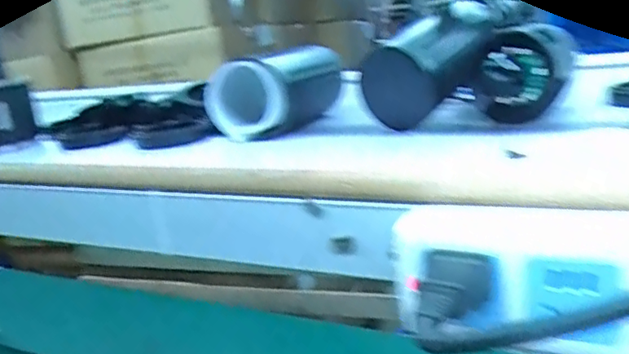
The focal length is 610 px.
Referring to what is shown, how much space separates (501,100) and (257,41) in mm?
1670

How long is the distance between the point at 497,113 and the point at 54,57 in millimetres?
1686

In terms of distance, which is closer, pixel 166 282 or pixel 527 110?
pixel 527 110

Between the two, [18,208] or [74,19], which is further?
[74,19]

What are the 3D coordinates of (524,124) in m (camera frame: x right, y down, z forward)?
(0.129, -0.032, 0.376)

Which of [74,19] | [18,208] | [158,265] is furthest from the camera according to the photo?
[74,19]

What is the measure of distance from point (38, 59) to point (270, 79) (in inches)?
59.44

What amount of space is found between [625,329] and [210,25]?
1.623m

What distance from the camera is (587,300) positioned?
223 millimetres

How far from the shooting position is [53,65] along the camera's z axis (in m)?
1.786

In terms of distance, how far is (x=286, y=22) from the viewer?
2093 mm

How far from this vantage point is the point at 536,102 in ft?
1.205

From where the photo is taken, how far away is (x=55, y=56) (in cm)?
179.6

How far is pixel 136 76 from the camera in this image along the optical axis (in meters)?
1.664

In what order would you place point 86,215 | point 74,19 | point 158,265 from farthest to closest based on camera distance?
point 74,19
point 158,265
point 86,215

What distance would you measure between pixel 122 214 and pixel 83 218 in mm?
85

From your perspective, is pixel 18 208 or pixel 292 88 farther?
pixel 18 208

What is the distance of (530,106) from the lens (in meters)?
0.370

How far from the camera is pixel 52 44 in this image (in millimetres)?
1746

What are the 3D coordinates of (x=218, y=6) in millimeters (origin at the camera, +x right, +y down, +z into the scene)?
(-273, -484, 1743)

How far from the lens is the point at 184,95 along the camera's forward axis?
0.502 metres

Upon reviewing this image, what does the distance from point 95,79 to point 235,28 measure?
1.447ft

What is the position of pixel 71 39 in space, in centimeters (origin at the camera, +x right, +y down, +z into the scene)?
(-79.8, -45.0, 200.7)
